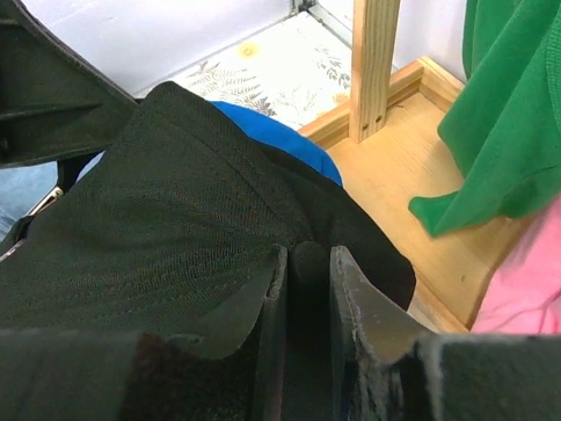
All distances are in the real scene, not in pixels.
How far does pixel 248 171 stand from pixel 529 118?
0.549 ft

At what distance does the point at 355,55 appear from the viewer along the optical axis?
1.499 ft

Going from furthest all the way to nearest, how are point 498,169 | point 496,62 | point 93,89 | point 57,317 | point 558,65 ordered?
point 498,169 → point 496,62 → point 93,89 → point 558,65 → point 57,317

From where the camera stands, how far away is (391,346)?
0.231 feet

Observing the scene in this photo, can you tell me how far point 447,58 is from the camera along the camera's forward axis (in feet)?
1.81

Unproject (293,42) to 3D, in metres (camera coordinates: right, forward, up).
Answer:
(0.021, 0.686, 0.257)

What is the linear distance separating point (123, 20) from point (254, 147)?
1.796 ft

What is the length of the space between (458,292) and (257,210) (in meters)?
0.37

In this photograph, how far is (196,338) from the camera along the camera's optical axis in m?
0.08

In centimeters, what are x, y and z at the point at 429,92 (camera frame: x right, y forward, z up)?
(19.8, 58.6, 15.7)

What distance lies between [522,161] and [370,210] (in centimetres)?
25.6

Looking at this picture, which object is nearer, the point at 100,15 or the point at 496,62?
the point at 496,62

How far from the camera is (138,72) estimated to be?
69.5 centimetres

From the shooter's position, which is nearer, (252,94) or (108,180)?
(108,180)

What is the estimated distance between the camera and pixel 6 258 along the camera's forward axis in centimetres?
19.0

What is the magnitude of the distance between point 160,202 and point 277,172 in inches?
1.75

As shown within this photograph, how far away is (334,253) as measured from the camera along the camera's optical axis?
0.14 m

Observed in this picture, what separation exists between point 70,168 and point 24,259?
6.7cm

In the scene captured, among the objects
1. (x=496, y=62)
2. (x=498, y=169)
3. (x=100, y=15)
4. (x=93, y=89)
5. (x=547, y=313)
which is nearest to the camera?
(x=93, y=89)

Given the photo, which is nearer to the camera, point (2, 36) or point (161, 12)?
point (2, 36)

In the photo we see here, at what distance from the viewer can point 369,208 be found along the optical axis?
1.726 feet

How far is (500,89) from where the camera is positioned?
258mm

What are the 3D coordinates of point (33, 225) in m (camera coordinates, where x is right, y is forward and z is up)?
(-0.104, 0.197, -0.006)
